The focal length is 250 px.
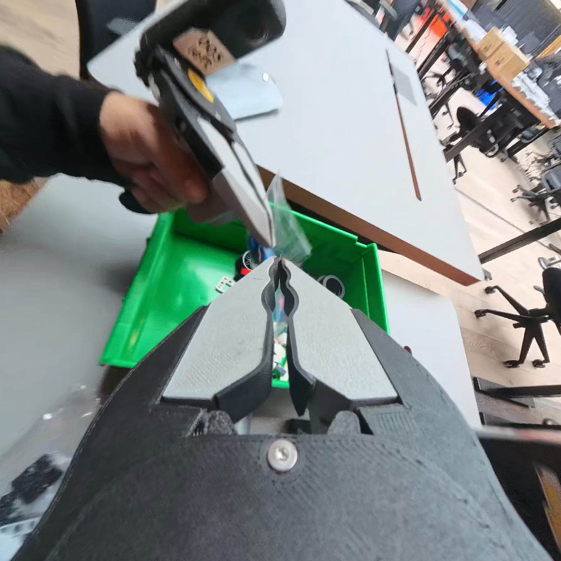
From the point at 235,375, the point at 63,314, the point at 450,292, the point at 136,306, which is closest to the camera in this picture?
the point at 235,375

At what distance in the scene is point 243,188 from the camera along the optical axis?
0.182m

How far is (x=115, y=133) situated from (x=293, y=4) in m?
0.903

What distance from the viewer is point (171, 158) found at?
0.191 metres

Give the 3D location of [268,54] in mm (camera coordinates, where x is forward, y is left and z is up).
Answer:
(534, 25, 478)

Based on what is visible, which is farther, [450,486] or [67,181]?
[67,181]

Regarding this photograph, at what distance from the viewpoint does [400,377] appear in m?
0.069

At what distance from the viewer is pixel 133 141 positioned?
0.193 metres

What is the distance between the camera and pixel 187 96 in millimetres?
177

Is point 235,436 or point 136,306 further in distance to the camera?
point 136,306

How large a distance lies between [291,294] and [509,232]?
3983mm

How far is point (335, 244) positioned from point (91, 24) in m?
0.786

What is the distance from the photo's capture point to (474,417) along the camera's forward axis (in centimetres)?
44.5

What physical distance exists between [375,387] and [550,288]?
7.595 feet

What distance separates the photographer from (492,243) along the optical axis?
2595 millimetres

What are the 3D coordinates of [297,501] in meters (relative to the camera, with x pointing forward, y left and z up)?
(0.043, -0.003, -0.039)

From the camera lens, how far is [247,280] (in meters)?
0.112

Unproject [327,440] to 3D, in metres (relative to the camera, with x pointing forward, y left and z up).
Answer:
(0.051, -0.010, -0.034)

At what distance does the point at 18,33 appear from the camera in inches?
48.79

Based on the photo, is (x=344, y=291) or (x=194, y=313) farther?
(x=344, y=291)

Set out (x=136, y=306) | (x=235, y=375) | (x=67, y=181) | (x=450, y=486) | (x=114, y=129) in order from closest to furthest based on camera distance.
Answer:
(x=450, y=486) < (x=235, y=375) < (x=114, y=129) < (x=136, y=306) < (x=67, y=181)

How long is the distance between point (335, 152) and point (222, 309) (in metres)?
0.479

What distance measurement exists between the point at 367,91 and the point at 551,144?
645.5cm
